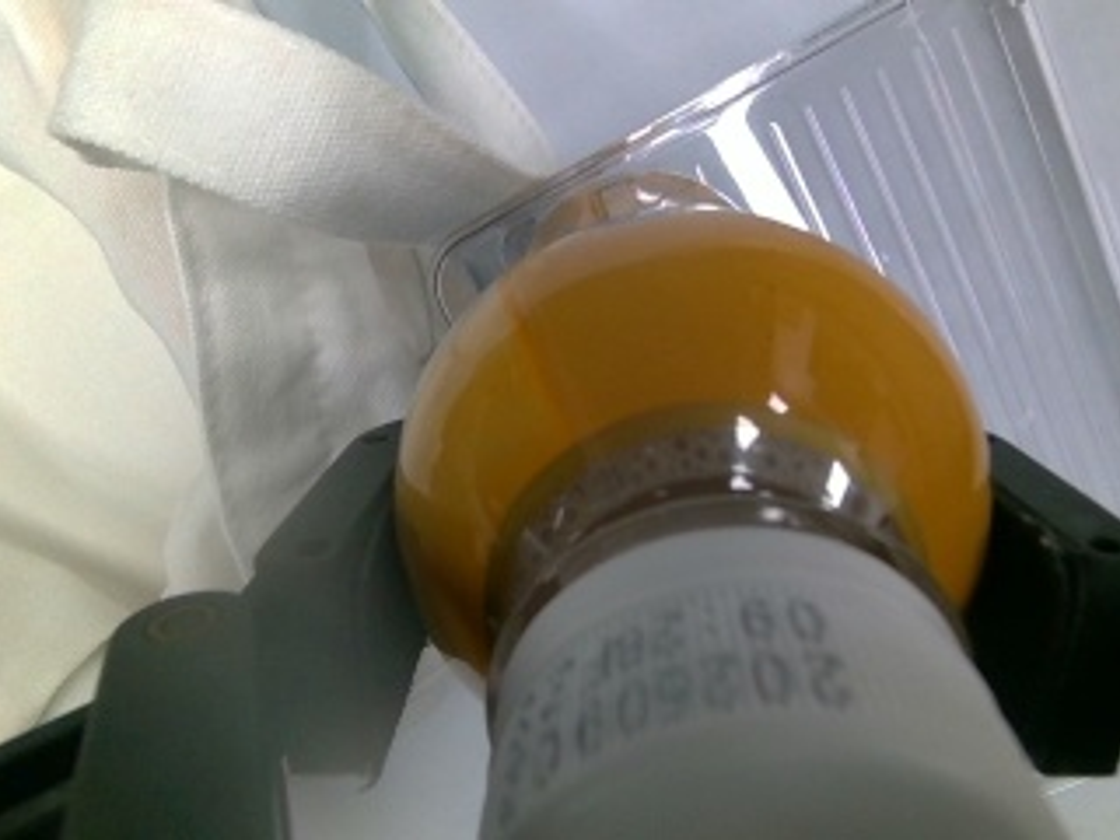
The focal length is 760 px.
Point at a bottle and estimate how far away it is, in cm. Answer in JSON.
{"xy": [691, 474], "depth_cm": 6.4}
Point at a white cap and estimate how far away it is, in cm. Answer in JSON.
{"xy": [743, 691], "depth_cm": 4.6}
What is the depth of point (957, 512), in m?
0.08
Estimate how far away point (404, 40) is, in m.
0.20
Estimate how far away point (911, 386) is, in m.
0.08
